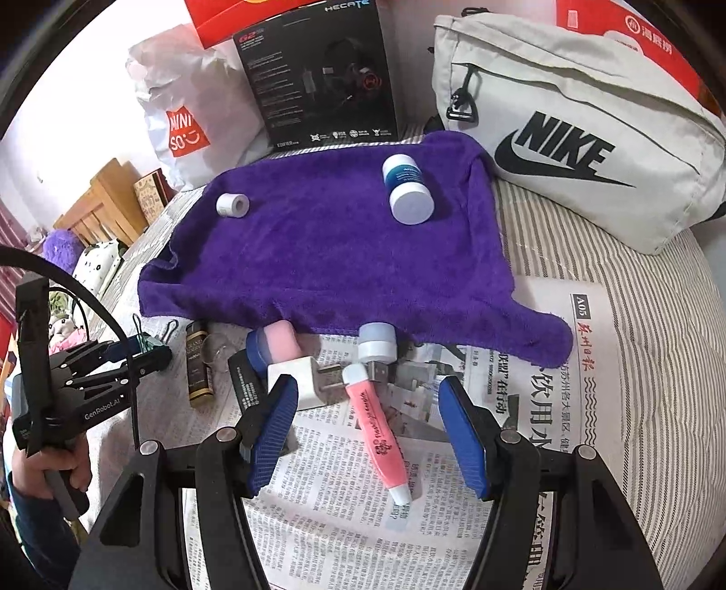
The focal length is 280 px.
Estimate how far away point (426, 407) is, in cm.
15.4
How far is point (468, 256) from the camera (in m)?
0.202
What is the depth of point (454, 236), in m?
0.217
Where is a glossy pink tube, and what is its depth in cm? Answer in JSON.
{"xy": [379, 430], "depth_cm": 14.1}
